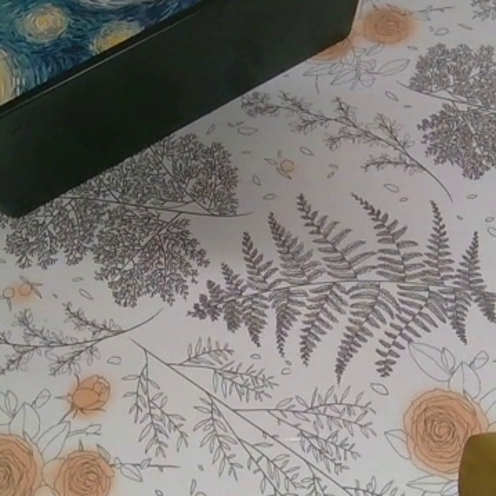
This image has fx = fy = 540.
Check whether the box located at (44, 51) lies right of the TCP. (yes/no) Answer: no
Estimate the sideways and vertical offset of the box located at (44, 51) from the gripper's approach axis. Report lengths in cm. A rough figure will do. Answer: left 8 centimetres, up 5 centimetres
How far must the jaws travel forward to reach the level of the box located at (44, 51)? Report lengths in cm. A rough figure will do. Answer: 18 centimetres
